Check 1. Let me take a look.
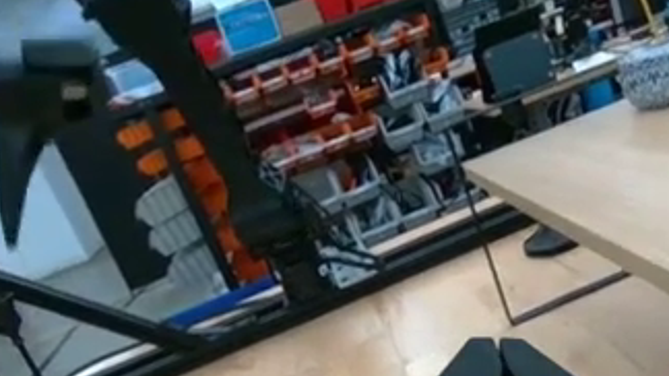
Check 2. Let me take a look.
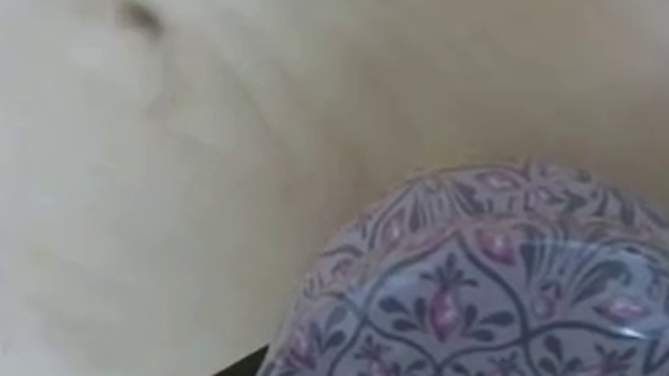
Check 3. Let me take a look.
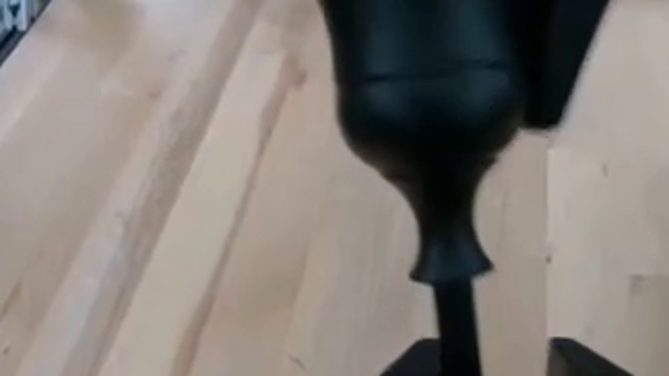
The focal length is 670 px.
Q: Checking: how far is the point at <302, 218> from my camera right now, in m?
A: About 0.42 meters.
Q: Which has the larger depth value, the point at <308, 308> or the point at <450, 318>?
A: The point at <308, 308>.
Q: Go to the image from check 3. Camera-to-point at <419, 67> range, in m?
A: About 0.07 meters.
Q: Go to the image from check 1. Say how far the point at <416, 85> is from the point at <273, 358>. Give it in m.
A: About 1.92 meters.
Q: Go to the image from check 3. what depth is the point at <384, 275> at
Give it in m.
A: About 0.38 meters.
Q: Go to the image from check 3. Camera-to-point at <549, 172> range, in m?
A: About 0.42 meters.
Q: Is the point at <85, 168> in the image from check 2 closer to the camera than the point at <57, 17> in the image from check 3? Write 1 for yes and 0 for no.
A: 1
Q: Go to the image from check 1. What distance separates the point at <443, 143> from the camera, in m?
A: About 2.55 meters.
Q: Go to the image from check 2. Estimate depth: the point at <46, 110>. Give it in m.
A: About 0.11 meters.
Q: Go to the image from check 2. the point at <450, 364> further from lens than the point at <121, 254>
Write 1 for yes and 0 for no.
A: 0
